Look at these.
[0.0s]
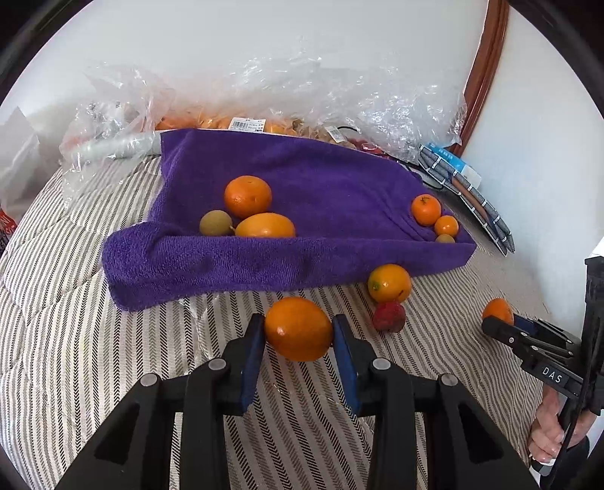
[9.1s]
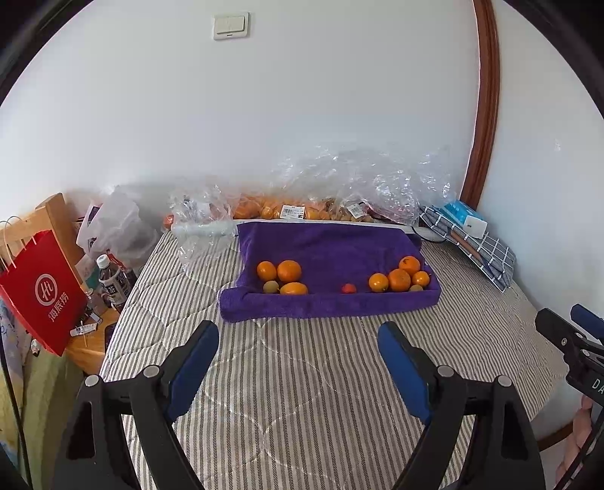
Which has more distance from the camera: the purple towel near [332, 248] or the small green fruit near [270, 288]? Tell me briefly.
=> The purple towel lies farther out.
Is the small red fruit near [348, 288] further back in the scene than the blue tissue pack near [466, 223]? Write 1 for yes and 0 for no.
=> 0
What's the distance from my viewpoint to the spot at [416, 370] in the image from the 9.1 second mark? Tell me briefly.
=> Roughly 2.8 inches from the viewpoint.
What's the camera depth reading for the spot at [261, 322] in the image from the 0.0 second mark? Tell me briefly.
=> The depth is 4.3 inches.
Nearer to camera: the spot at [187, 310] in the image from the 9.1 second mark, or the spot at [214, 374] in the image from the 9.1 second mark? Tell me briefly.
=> That would be the spot at [214, 374] in the image from the 9.1 second mark.
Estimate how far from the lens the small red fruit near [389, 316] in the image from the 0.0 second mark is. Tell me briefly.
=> Around 5.7 inches.
